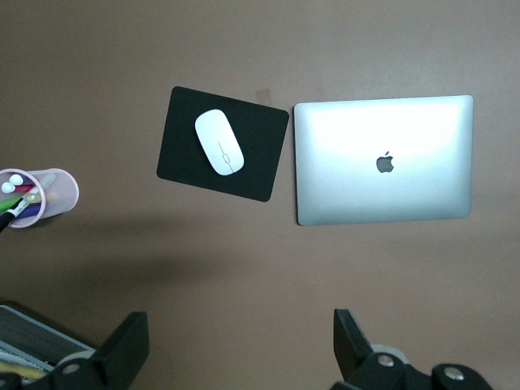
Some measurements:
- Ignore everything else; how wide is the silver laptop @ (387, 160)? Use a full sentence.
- The width of the silver laptop @ (387, 160) is 20.8 centimetres.
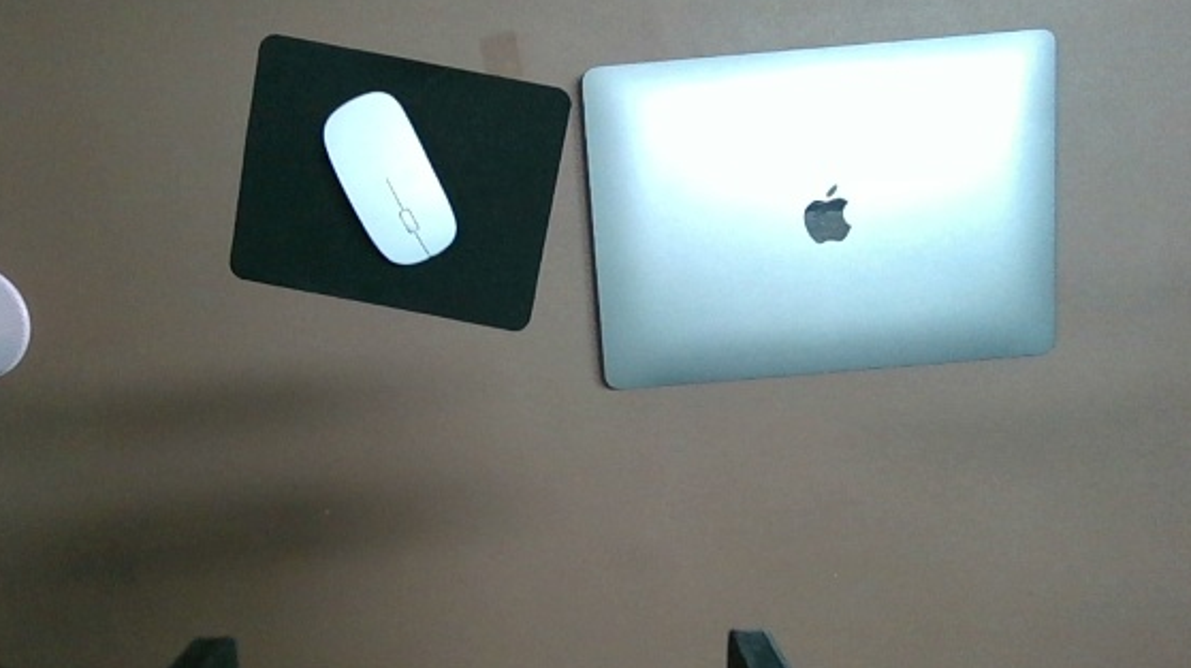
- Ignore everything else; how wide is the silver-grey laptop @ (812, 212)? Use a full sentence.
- The width of the silver-grey laptop @ (812, 212) is 20.7 centimetres.
